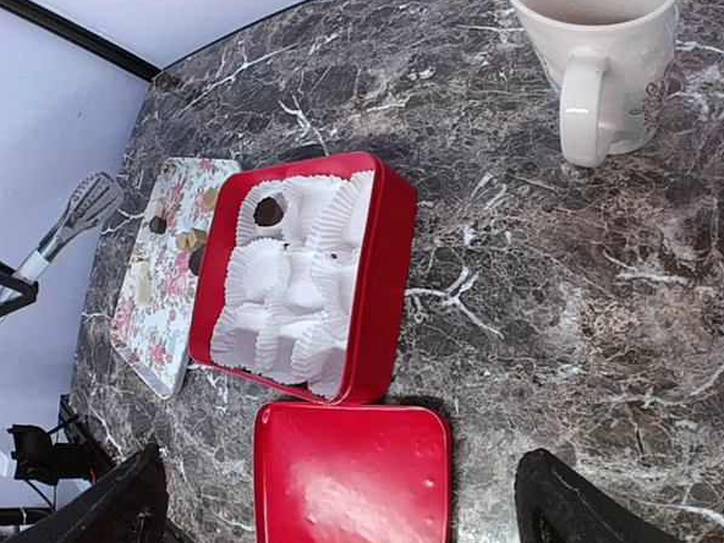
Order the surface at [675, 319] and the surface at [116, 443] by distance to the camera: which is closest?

The surface at [675, 319].

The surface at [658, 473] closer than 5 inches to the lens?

No.

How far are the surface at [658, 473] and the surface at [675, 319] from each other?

~3.8 inches.

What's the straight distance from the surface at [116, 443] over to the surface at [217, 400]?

~10.7 inches.

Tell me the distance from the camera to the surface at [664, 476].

~7.5 inches.

